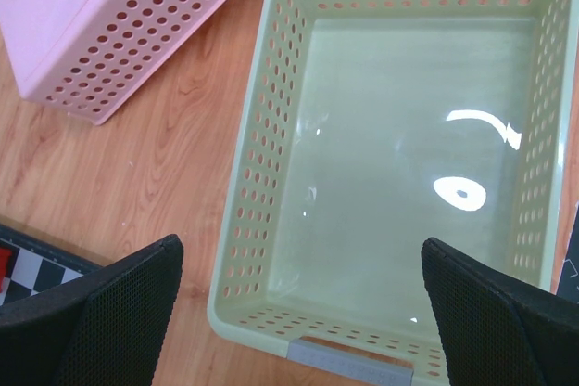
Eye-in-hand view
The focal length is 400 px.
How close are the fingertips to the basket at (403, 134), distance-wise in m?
0.219
